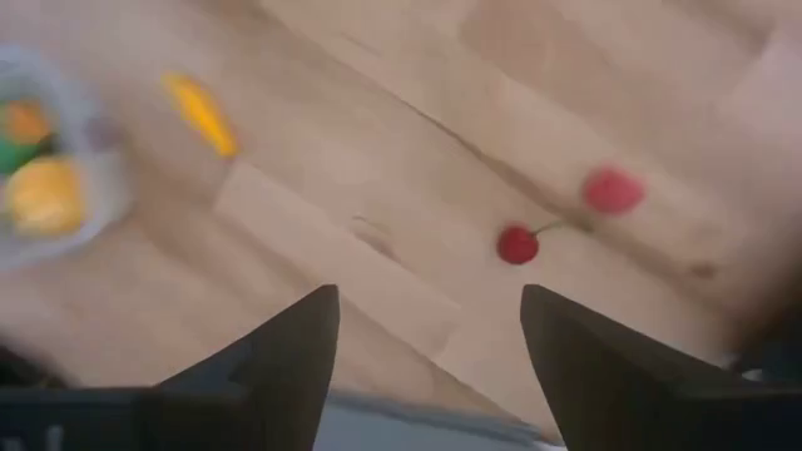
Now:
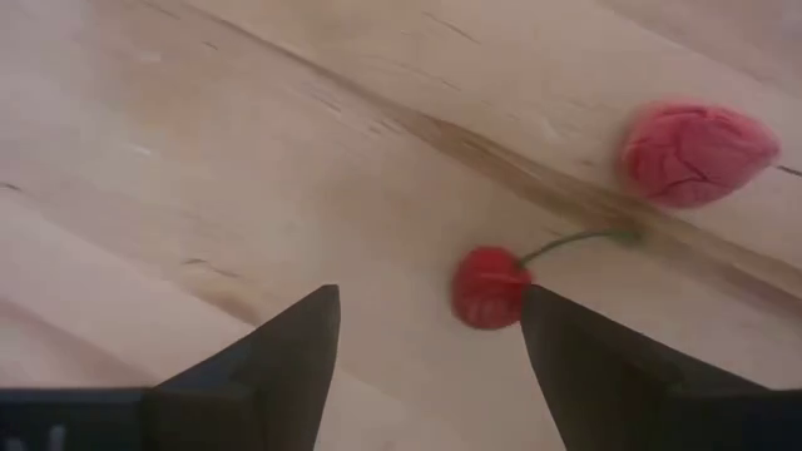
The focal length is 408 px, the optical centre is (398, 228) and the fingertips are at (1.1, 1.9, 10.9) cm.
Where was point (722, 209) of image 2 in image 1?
[627, 219]
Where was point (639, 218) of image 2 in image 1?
[590, 218]
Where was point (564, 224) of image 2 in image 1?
[552, 216]
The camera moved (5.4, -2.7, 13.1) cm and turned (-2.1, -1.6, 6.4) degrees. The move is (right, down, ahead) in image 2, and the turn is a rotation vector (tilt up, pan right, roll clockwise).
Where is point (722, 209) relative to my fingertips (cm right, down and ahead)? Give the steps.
Match in image 1: (627, 219)
Lens distortion: small
With the camera's turn undone = (627, 219) rotated by (2.1, 1.6, -6.4) degrees = (640, 177)
Parallax in x = 640 - 722 = -82 px
Pixels from centre = 640 - 398 = 242 px
Depth = (focal length * move right - pixels from centre * move ahead) / parallax = (408 * 5.4 - 242 * 13.1) / (-82) = (2203.2 - 3170.2) / (-82) = -967 / (-82) = 11.8 cm
Right of the camera = (x - centre x) * depth / focal length = (722 - 398) * 11.8 / 408 = 9.4 cm
Down from the camera = (y - centre y) * depth / focal length = (209 - 228) * 11.8 / 408 = -0.5 cm
From the fingertips = (right, down, depth) - fingertips = (9.4, -0.5, 11.8) - (1.1, 1.9, 10.9) = (8.3, -2.4, 0.9) cm
Between the fingers? no
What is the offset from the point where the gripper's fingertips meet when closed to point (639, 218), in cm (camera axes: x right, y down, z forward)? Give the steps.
Match in image 1: (590, 218)
Lens distortion: small
With the camera's turn undone = (590, 218) rotated by (2.1, 1.6, -6.4) degrees = (601, 180)
Parallax in x = 601 - 639 = -38 px
Pixels from centre = 601 - 398 = 203 px
Depth = (focal length * move right - pixels from centre * move ahead) / parallax = (408 * 5.4 - 203 * 13.1) / (-38) = (2203.2 - 2659.3) / (-38) = -456.1 / (-38) = 12.0 cm
Right of the camera = (x - centre x) * depth / focal length = (639 - 398) * 12.0 / 408 = 7.1 cm
Down from the camera = (y - centre y) * depth / focal length = (218 - 228) * 12.0 / 408 = -0.3 cm
From the fingertips = (right, down, depth) - fingertips = (7.1, -0.3, 12.0) - (1.1, 1.9, 10.9) = (6.0, -2.2, 1.1) cm
Between the fingers? no
